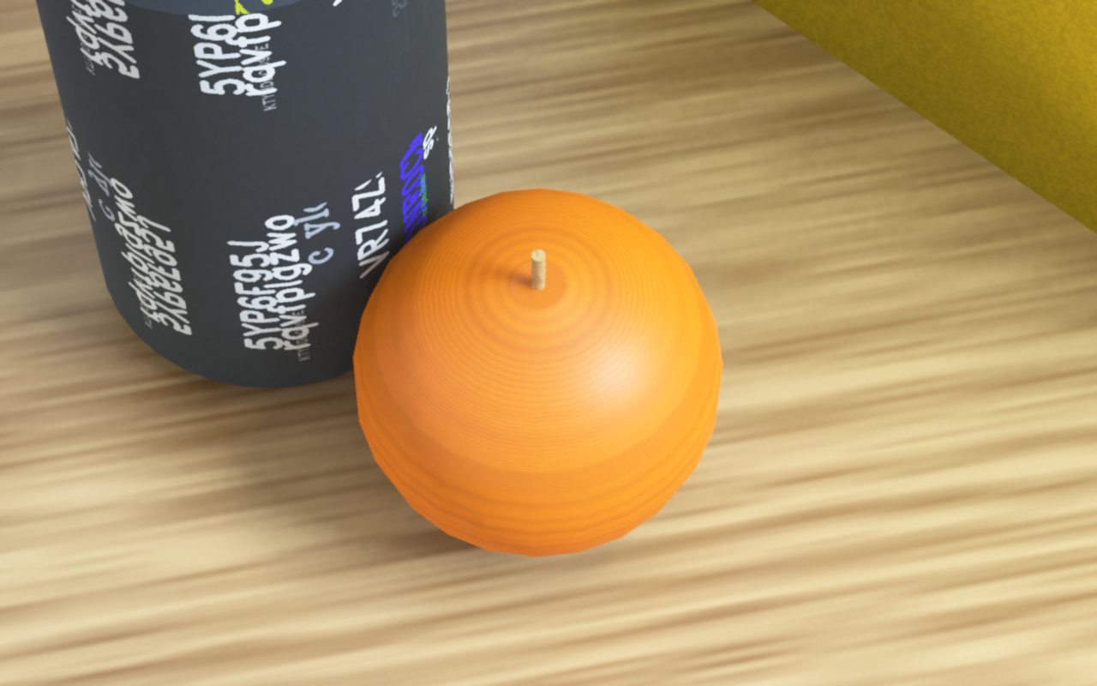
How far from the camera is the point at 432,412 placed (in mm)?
521

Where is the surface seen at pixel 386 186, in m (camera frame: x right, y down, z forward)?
(-0.030, -0.029, 0.533)

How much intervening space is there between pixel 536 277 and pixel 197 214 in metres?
0.06

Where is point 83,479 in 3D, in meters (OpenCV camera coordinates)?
(-0.093, 0.027, 0.574)

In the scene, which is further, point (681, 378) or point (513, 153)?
point (513, 153)

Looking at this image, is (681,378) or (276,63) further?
(681,378)

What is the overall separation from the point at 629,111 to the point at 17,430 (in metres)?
0.15

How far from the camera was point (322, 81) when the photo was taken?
0.49 meters

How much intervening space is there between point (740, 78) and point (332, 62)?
15.7 centimetres

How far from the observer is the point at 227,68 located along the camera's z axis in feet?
1.58

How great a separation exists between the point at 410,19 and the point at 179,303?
0.288 ft

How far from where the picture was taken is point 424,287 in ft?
1.73

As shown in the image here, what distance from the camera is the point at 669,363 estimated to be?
525 mm

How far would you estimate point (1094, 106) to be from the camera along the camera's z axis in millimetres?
574

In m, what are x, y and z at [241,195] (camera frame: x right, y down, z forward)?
(-0.056, -0.027, 0.516)

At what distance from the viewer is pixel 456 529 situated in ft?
1.76

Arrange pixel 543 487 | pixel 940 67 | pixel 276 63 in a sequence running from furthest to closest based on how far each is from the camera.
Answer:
1. pixel 940 67
2. pixel 543 487
3. pixel 276 63

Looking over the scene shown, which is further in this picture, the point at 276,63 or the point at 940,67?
the point at 940,67

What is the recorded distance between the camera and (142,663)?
55.4cm

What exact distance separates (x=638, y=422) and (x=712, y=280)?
0.08m

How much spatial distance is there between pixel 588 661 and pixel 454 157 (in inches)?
4.75

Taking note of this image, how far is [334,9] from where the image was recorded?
1.568ft

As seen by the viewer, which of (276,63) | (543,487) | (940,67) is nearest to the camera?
(276,63)
